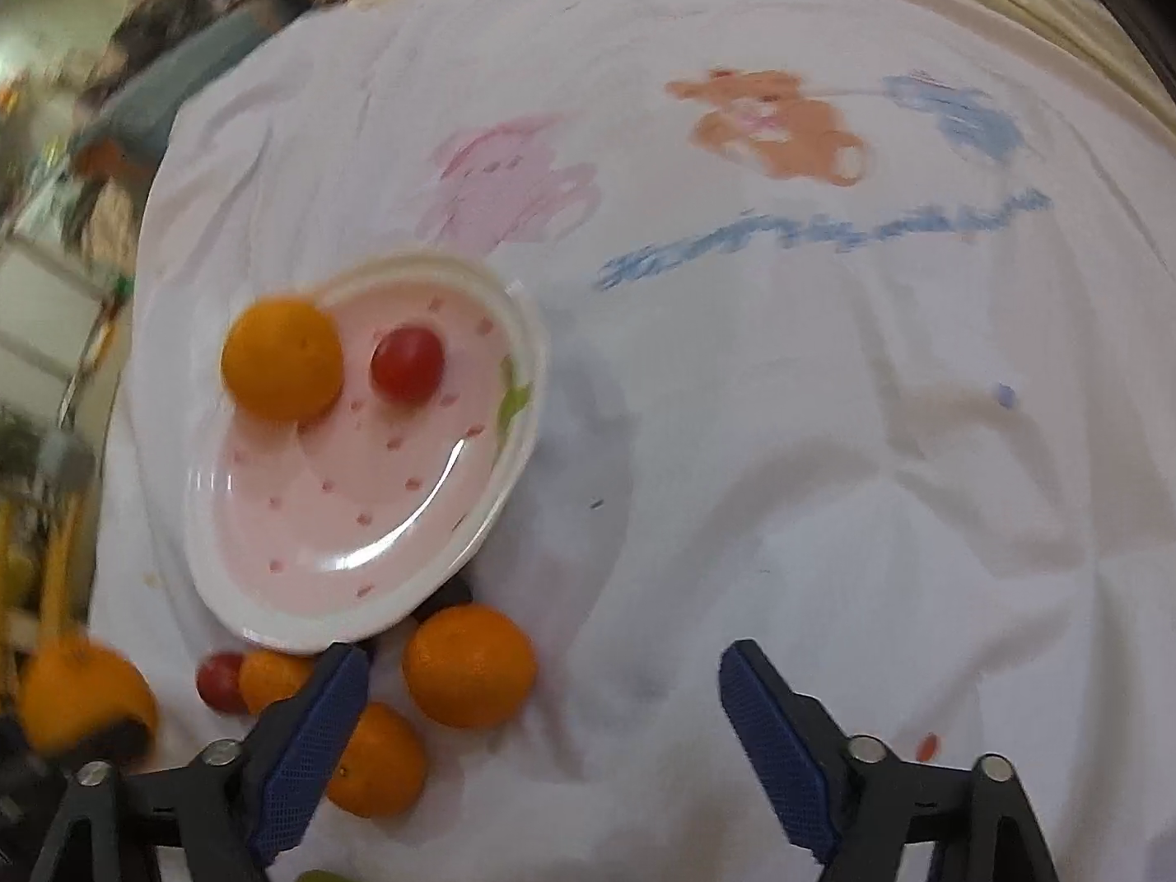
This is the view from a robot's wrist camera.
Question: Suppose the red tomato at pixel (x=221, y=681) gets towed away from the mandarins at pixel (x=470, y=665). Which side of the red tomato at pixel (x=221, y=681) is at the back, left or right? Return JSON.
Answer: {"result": "right"}

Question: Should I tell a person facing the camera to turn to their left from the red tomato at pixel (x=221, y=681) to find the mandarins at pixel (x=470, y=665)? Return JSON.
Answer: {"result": "yes"}

